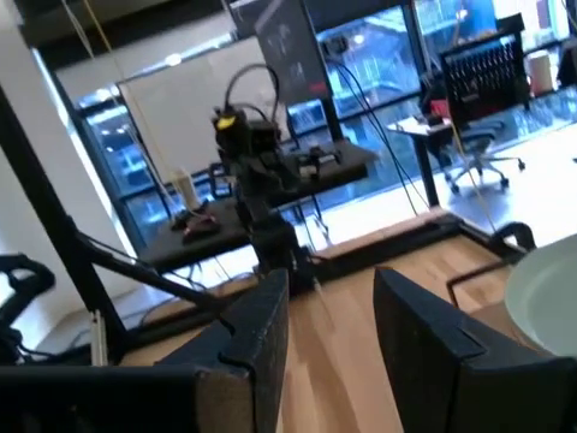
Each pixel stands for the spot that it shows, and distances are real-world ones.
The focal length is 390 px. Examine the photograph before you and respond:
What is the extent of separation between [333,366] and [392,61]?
3.329m

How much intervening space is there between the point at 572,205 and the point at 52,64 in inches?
160.17

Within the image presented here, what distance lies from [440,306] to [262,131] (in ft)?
1.890

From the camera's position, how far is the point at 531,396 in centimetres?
4.5

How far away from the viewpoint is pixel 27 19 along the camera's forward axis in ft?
10.074

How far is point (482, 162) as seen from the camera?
333.4 centimetres

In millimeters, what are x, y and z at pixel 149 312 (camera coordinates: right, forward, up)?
(-319, 898, -220)

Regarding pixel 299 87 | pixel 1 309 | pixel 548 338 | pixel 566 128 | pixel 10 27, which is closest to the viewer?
pixel 548 338

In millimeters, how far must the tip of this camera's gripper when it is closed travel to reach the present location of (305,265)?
700

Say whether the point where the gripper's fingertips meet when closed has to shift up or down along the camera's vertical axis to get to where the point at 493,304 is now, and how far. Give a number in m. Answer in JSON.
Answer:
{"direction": "down", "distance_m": 0.107}

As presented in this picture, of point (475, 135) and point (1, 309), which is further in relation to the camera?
point (475, 135)

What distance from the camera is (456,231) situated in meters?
0.786

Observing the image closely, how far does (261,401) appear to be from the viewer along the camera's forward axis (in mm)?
63

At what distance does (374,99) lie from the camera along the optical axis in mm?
3458

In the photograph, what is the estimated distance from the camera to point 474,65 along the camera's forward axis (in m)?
2.183

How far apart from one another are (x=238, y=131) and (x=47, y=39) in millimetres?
3334

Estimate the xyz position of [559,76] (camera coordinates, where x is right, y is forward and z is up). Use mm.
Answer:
(1680, 2366, 867)

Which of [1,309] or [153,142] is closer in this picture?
[1,309]

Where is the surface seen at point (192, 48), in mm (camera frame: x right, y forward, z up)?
(-781, 3192, 1373)

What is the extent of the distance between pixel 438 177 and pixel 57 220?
10.777 ft

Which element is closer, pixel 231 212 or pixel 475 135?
pixel 231 212

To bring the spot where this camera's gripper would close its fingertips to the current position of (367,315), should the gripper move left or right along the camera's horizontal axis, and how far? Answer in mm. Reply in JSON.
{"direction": "right", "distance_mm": 117}

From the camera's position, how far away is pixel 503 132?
331.4 cm

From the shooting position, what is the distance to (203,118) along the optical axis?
10.630ft

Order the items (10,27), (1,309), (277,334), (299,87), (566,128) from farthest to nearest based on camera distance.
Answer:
(566,128), (10,27), (299,87), (1,309), (277,334)

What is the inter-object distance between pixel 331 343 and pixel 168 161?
3.019 meters

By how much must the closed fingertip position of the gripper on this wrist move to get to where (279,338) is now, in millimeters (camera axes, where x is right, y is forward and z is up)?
(-14, -29, -6)
